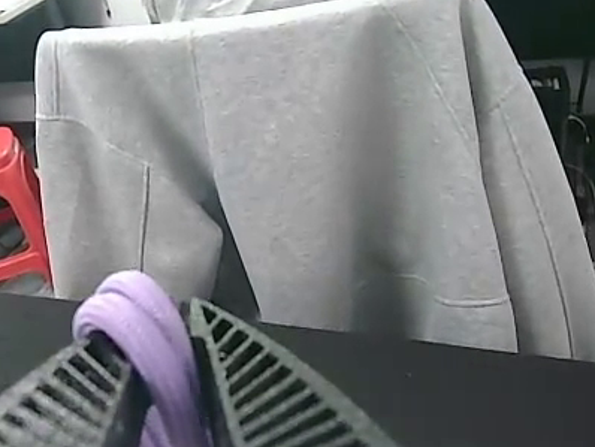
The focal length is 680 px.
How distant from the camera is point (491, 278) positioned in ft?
2.266

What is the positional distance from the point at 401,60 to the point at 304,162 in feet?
0.425

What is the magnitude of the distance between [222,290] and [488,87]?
1.206 ft

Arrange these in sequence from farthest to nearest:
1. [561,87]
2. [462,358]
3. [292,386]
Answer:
[561,87], [462,358], [292,386]

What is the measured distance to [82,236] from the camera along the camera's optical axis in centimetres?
73.6

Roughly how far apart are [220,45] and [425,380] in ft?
1.127

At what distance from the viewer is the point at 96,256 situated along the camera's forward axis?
74.7 cm

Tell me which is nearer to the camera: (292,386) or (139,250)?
(292,386)

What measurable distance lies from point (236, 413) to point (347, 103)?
1.824 ft

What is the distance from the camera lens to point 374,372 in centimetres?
56.3

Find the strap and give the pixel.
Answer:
(139, 319)

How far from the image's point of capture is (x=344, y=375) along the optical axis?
0.565 m

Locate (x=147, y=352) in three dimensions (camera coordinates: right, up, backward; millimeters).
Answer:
(-25, -22, -112)

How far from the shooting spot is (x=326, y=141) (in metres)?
0.650

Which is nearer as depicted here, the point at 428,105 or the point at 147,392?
the point at 147,392

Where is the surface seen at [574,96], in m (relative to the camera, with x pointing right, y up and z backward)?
(0.654, 0.304, -1.695)

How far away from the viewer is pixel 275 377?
107 millimetres

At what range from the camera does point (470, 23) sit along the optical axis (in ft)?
1.995
